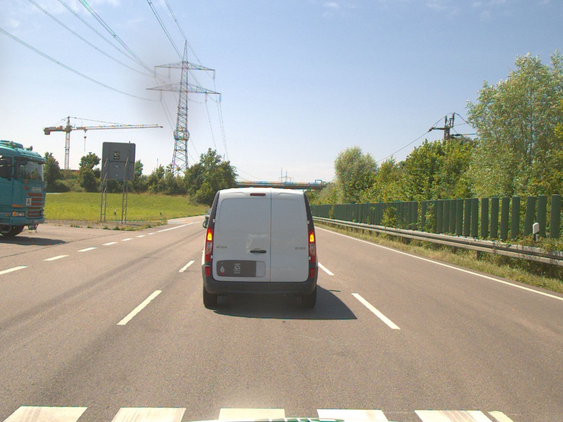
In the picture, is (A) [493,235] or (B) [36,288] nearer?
(B) [36,288]

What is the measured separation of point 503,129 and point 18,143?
18229mm

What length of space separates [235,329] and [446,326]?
2888 millimetres

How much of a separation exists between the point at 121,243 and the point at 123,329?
15.7 m

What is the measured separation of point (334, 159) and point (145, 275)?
151ft

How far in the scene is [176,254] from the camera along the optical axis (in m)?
18.2

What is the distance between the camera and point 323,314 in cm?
828

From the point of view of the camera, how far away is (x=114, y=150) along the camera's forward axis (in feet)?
131

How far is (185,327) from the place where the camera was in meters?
7.22

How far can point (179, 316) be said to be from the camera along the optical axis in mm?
7823

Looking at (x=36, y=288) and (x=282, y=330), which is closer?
(x=282, y=330)

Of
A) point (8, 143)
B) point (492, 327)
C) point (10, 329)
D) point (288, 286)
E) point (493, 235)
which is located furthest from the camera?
point (8, 143)

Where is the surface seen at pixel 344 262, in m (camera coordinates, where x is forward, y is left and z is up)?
(16.20, -1.79, -1.41)

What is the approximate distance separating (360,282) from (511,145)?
478 inches

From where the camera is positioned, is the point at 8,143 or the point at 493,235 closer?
the point at 493,235

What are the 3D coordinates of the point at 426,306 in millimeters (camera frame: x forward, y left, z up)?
(9135, -2309, -1450)

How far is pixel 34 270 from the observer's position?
12809 millimetres

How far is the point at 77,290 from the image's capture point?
33.2 feet

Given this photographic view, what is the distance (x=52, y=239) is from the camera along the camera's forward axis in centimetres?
2269

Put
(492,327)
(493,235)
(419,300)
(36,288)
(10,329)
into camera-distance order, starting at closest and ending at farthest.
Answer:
1. (10,329)
2. (492,327)
3. (419,300)
4. (36,288)
5. (493,235)

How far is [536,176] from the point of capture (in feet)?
69.6

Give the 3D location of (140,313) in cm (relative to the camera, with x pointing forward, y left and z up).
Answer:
(799, 199, -138)

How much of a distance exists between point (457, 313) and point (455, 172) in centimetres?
1979
